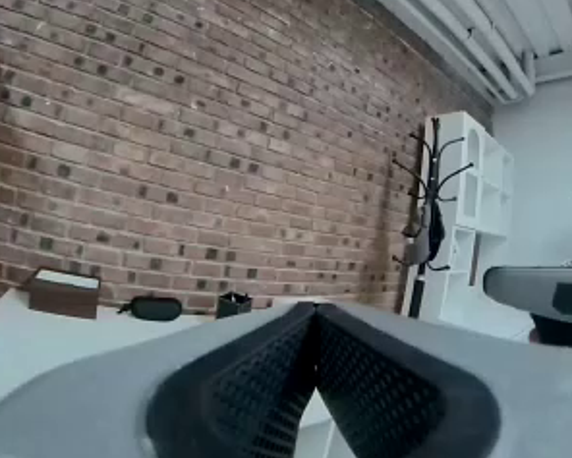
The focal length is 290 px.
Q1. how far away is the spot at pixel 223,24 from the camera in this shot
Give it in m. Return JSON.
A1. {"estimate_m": 0.968}

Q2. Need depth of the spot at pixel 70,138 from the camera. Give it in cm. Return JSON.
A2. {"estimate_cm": 79.4}

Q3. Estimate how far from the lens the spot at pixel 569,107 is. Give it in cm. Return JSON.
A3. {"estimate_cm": 169.6}

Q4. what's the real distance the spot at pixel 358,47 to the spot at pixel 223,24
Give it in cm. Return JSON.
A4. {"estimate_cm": 77.6}

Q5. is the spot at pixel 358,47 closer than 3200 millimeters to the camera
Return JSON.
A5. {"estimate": true}

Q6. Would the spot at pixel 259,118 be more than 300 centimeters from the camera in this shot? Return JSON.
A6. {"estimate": false}

